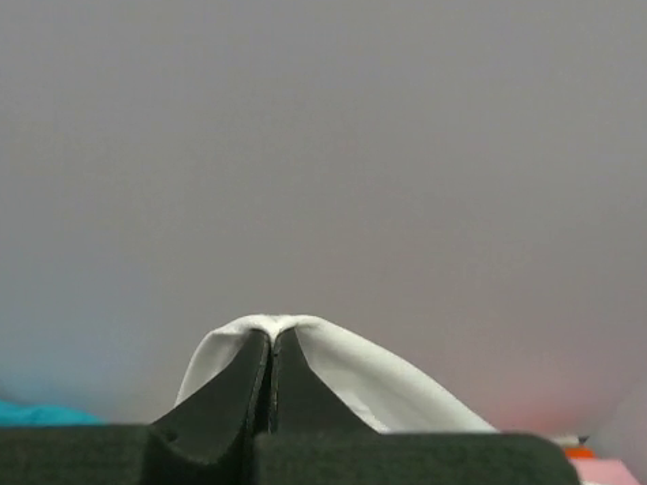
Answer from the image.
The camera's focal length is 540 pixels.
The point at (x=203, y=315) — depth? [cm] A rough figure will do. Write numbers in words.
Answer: fifty-nine centimetres
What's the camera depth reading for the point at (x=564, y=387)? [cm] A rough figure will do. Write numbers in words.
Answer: eighty-four centimetres
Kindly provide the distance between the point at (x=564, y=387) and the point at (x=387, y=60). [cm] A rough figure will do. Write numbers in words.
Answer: sixty-two centimetres
